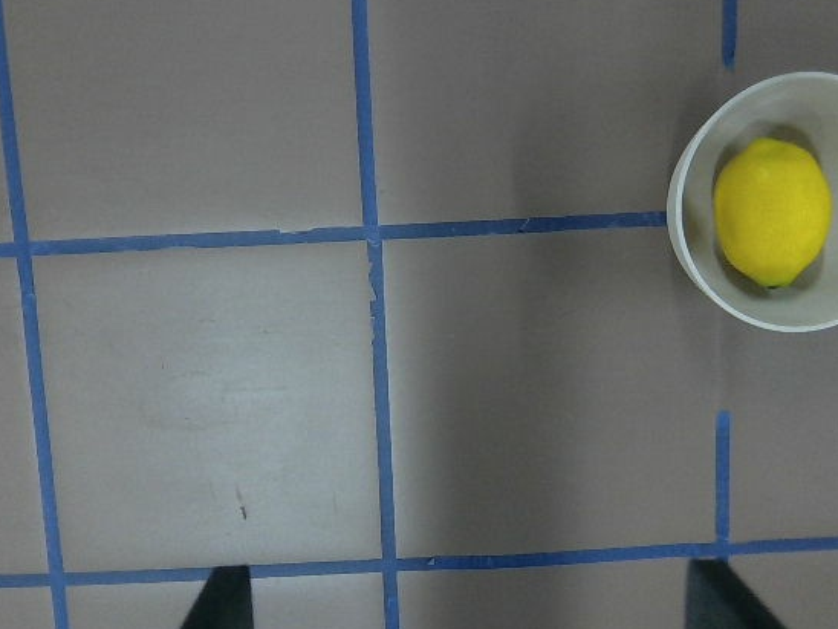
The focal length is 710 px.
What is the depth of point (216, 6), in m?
0.464
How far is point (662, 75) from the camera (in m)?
0.474
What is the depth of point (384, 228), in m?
0.483
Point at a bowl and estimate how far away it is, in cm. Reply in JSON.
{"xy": [825, 112], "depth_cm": 44.3}
